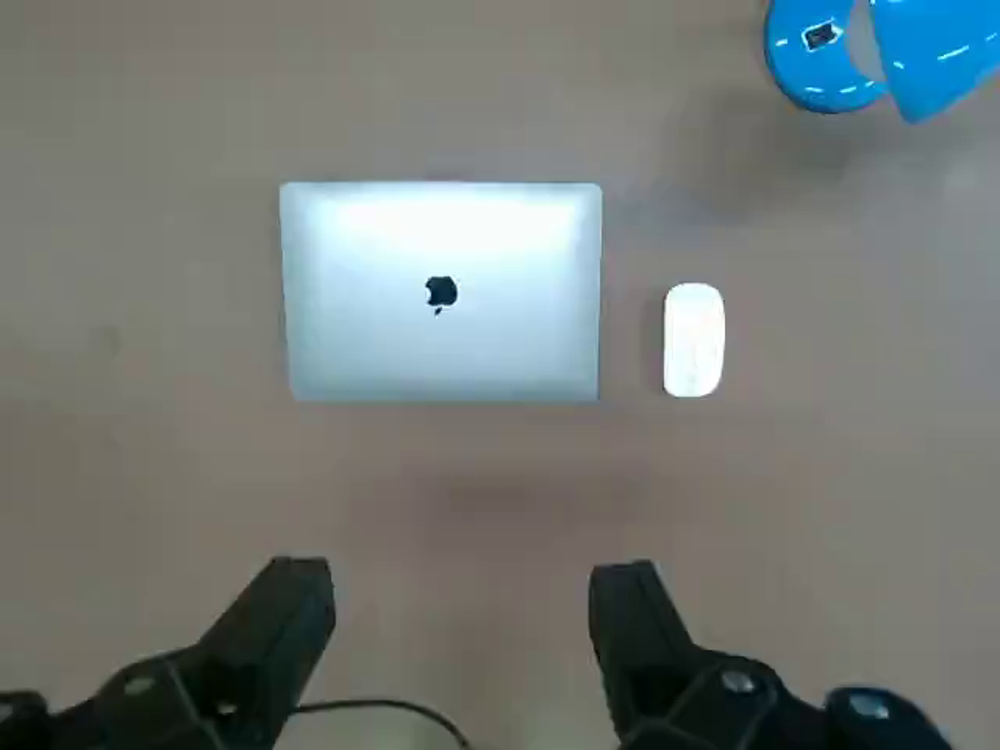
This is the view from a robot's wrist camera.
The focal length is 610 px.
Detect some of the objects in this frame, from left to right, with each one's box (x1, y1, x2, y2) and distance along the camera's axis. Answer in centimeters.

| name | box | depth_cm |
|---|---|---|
| silver laptop | [280, 183, 602, 402] | 58.0 |
| white computer mouse | [662, 283, 725, 398] | 58.6 |
| blue plastic object | [764, 0, 1000, 123] | 30.1 |

